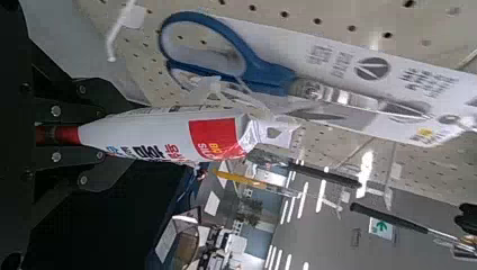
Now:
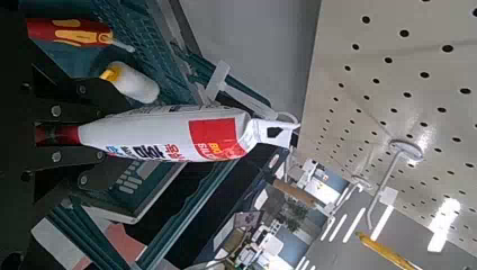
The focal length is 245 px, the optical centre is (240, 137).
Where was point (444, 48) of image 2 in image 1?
out of view
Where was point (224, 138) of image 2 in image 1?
moved
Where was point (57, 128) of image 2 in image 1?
on the gripper
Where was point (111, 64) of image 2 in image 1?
out of view
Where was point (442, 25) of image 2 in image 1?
out of view
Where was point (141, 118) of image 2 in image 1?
on the gripper
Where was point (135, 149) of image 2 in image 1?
on the gripper
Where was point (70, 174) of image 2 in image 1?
on the gripper
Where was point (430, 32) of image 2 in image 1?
out of view
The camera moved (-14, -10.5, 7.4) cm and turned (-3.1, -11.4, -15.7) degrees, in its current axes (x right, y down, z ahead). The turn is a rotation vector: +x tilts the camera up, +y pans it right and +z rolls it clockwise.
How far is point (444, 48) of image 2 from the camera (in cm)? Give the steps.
In image 1: out of view, so can't triangulate
Estimated depth ≈ 16.9 cm
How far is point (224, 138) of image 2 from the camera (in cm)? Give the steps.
In image 1: it moved, so can't triangulate
Estimated depth ≈ 8.3 cm
